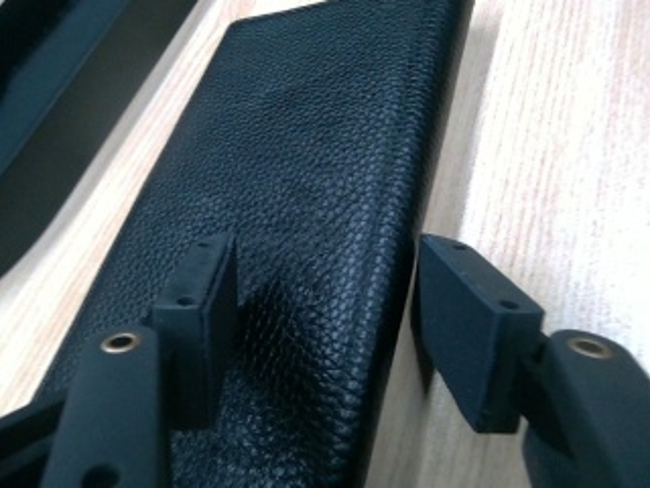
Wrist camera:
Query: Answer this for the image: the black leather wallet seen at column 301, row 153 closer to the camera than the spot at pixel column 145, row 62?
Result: Yes
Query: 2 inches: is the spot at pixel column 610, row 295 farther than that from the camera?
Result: Yes
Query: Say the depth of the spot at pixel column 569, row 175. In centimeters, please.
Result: About 11.6 centimeters from the camera.
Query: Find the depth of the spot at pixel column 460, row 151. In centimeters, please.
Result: The camera is 13.2 centimeters from the spot at pixel column 460, row 151.
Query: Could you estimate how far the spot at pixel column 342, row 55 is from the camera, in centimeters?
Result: Its depth is about 13.3 centimeters.
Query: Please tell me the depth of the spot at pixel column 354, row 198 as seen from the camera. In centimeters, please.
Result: The spot at pixel column 354, row 198 sits about 9.8 centimeters away.
